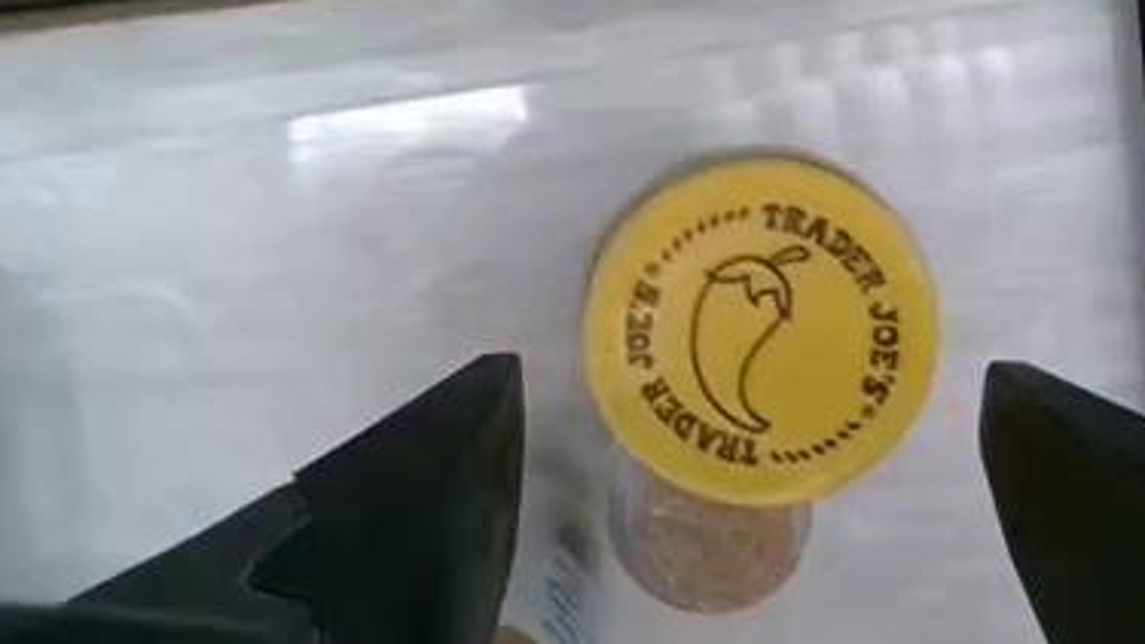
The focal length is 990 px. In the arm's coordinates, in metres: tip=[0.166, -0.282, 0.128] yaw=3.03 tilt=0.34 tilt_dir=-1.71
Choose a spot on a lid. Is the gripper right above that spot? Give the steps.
Lid: pixel (758, 294)
Going straight down, the gripper lands at: (746, 359)
Error right in the picture ≈ 0.002 m
Error up in the picture ≈ 0.009 m
Picture right, in the arm's axes = (cos(yaw), sin(yaw)) = (cos(3.03), sin(3.03)) = (-0.994, 0.111)
Picture up, in the arm's axes = (-sin(yaw), cos(yaw)) = (-0.111, -0.994)
Move = error right · picture right + error up · picture up = 0.002 · (-0.994, 0.111) + 0.009 · (-0.111, -0.994) = (-0.003, -0.009) m
New position = tip + move = (0.166, -0.282) + (-0.003, -0.009) = (0.163, -0.291) m
Length of the move = √((-0.003)² + (-0.009)²) = 0.009 m
Lined up (within 0.02 m)? 0.009 < 0.02, so yes
